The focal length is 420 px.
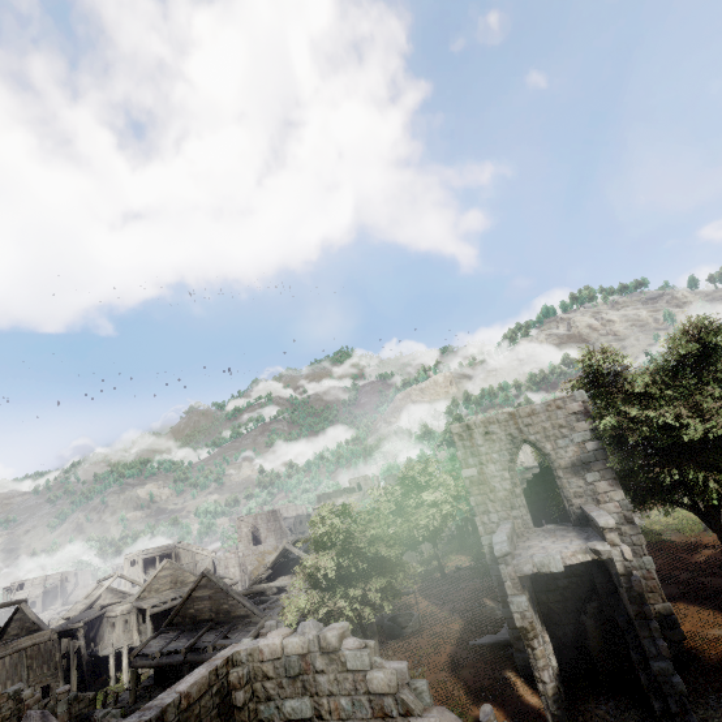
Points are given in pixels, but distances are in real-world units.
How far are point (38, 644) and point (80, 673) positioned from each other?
8.64 metres

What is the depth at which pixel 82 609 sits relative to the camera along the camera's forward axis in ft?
143

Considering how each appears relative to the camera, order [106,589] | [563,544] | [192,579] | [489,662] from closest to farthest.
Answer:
[563,544] → [489,662] → [192,579] → [106,589]

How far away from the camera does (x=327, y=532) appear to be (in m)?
19.6

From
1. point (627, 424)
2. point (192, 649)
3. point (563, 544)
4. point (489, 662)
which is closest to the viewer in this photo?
point (563, 544)

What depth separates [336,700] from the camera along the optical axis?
9.22 m

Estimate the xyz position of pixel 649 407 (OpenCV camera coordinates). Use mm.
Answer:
(11494, 1952, 17027)

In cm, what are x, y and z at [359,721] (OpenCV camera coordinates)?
(-6, 787, 898)

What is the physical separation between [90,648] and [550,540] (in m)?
47.9

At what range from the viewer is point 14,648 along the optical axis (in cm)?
3045

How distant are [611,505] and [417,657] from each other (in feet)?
37.3

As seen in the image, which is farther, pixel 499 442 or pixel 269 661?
pixel 499 442

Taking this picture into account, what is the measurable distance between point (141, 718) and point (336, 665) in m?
3.99

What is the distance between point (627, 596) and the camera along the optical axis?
1266 centimetres

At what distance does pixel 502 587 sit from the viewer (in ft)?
59.0

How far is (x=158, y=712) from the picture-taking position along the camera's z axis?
784cm

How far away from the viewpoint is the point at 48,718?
22.0ft

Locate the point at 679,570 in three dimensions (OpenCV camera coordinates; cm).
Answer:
(1636, 1090, 2192)

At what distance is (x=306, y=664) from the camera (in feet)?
31.6

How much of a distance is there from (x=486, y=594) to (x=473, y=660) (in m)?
7.02

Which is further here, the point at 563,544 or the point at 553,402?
the point at 553,402

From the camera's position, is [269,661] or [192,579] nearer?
[269,661]

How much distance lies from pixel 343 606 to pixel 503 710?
712cm
